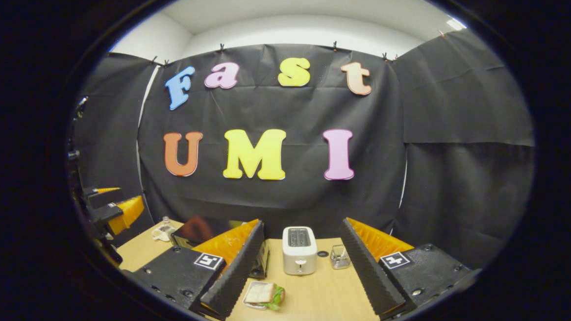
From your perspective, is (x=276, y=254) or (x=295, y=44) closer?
(x=276, y=254)

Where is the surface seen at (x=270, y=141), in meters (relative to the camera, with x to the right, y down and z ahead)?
(-0.082, -0.120, 0.869)

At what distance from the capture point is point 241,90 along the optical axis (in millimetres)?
870

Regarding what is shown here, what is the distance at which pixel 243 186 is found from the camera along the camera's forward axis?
867 mm

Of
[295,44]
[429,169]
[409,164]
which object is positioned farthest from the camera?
[295,44]

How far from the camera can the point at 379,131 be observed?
0.81 meters

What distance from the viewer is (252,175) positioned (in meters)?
0.86

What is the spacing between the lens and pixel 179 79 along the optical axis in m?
0.82

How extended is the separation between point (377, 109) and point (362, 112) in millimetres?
107

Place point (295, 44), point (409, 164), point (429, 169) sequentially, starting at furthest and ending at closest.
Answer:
1. point (295, 44)
2. point (409, 164)
3. point (429, 169)

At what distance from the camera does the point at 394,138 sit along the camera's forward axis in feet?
2.58

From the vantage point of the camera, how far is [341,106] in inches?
32.95

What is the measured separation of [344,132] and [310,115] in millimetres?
219

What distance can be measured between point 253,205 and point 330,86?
0.92m

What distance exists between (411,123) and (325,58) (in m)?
0.75

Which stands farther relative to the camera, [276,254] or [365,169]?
[365,169]

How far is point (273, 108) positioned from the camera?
2.842 feet

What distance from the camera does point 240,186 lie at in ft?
2.85

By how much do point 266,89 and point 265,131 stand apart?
0.30m

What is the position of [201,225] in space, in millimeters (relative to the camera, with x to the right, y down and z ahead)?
(-367, 312, 553)

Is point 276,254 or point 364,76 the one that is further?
point 364,76

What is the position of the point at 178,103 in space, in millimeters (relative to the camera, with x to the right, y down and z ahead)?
(-756, -446, 843)

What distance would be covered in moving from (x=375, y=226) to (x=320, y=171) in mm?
557
